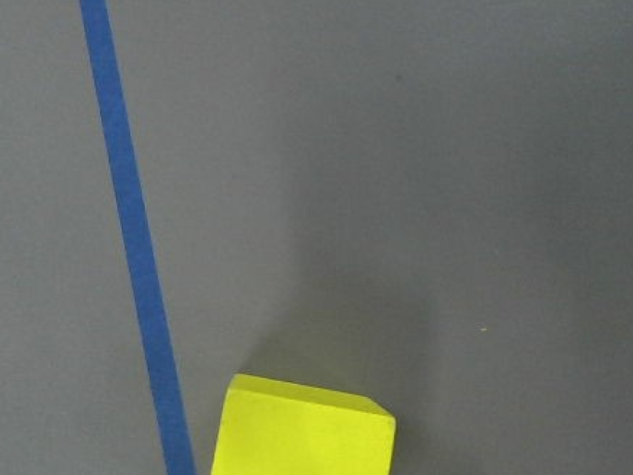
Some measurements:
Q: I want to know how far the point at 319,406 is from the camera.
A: About 0.200 meters.
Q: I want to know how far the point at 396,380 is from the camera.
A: About 0.252 meters.
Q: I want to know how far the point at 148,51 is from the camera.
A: About 0.258 meters.
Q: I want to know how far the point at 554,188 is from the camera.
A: About 0.265 meters.
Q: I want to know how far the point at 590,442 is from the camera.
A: About 0.256 meters.
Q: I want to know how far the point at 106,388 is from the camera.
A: About 0.243 meters.
